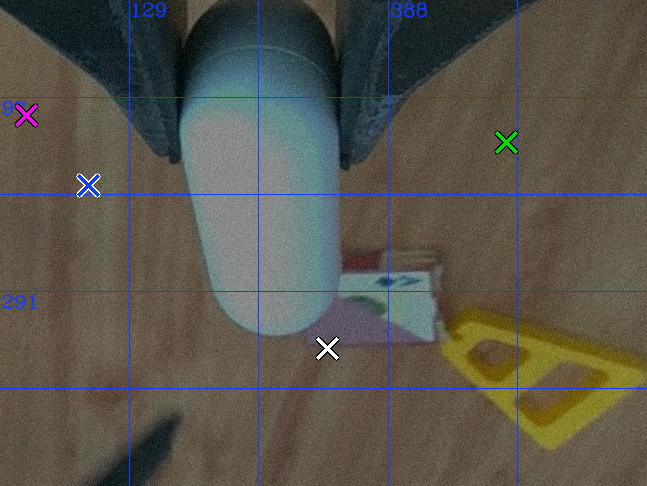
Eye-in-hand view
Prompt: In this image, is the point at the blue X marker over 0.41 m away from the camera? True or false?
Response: True.

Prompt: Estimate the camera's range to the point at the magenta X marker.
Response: 0.506 m.

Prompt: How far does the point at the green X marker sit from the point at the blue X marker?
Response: 0.260 m.

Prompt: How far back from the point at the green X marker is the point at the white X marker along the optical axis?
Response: 0.107 m.

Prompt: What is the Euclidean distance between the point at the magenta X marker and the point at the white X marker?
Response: 0.259 m.

